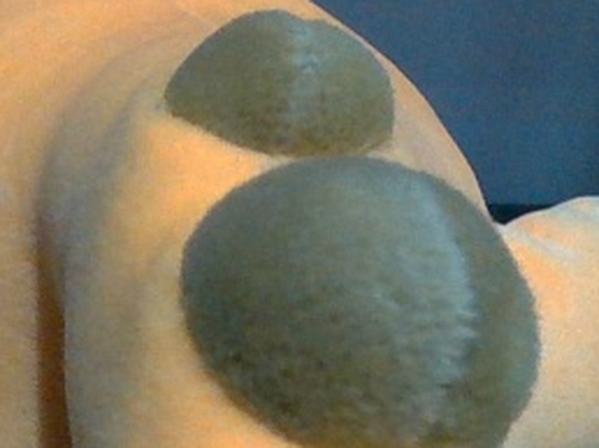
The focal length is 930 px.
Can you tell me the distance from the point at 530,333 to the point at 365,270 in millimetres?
13

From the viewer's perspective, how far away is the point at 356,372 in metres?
0.06

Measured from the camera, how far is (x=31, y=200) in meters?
0.11

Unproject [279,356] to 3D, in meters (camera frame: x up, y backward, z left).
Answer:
(-0.008, -0.059, 0.001)

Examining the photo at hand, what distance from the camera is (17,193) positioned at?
0.11 meters

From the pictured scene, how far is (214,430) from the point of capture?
0.06 metres

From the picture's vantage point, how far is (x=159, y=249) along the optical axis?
0.07 meters

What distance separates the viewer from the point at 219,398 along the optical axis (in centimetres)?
6.2

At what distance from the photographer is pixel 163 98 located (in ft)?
0.26

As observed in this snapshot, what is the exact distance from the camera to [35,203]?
10.8 cm

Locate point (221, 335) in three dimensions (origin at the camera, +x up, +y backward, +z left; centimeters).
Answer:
(-0.7, -6.2, 0.5)
